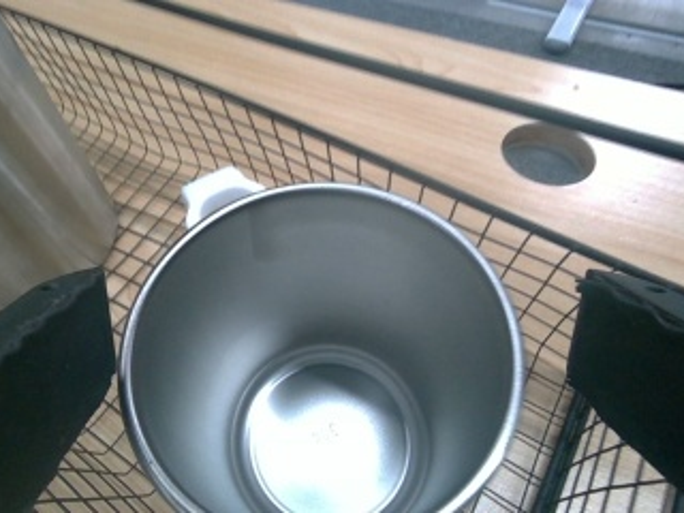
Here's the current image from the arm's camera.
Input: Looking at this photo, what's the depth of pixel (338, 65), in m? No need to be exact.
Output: 0.33 m
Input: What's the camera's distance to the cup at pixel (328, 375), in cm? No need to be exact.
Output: 14 cm
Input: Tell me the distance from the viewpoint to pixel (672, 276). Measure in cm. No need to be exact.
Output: 23 cm
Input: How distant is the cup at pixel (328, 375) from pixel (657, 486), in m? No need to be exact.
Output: 0.13 m
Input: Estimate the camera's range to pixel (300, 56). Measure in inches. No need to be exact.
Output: 13 in
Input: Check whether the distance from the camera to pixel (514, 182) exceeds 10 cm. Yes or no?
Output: Yes
